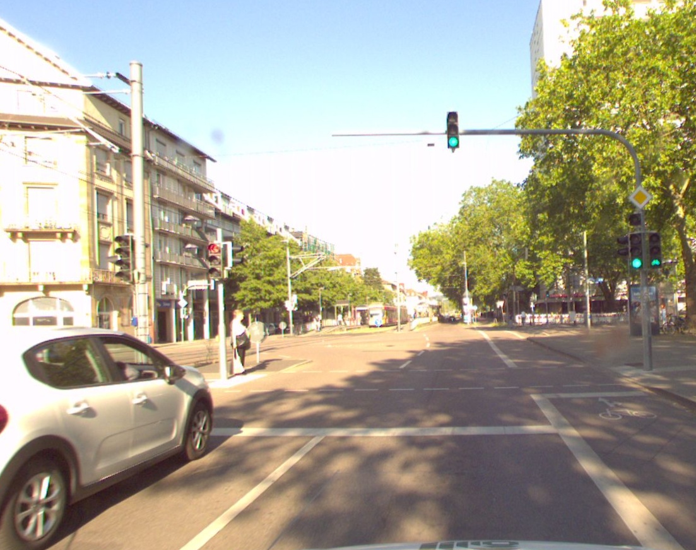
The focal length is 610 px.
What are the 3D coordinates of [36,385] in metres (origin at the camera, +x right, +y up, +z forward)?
(-2.04, -0.75, 4.56)

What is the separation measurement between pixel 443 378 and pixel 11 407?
10.9 m

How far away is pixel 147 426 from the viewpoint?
572 centimetres

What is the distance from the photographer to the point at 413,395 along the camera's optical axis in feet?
37.3

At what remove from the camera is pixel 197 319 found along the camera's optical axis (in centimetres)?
7515

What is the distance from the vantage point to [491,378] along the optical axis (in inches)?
535

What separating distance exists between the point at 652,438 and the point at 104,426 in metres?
5.71

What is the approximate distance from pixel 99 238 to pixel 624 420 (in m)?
46.6

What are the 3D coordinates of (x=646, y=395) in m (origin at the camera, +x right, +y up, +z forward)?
(5.27, -2.08, 9.94)

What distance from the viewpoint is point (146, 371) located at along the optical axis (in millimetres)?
6251

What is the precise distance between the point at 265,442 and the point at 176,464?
121 cm

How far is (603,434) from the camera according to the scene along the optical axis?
7.00 meters

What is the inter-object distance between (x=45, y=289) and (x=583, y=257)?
45.7 metres

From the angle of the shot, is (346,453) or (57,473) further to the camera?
(346,453)

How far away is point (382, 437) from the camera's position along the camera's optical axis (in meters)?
7.59

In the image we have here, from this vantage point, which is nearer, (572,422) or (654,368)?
(572,422)

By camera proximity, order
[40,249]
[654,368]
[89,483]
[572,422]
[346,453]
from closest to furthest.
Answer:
[89,483]
[346,453]
[572,422]
[654,368]
[40,249]

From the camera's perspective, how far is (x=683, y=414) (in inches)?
316

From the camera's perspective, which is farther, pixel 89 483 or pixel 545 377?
pixel 545 377

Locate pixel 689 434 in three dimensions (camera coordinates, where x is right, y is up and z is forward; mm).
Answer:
(4178, -1918, 6772)

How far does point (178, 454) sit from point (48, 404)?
7.12 feet

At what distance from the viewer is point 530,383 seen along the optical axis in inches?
481

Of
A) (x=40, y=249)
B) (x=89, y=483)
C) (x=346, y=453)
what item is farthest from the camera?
(x=40, y=249)
